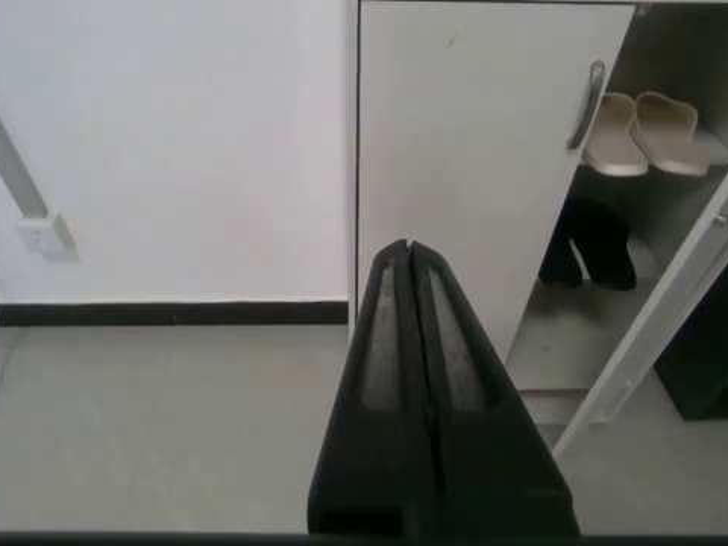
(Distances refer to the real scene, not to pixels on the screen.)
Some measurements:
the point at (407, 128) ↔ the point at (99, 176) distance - 68.3 centimetres
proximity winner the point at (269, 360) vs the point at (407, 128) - the point at (407, 128)
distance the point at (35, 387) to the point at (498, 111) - 115.7 centimetres
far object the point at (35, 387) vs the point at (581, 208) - the point at (35, 387)
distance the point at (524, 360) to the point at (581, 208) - 32.7 centimetres
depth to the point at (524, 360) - 102.7 centimetres
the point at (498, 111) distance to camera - 55.0 centimetres
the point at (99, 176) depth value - 95.2 centimetres
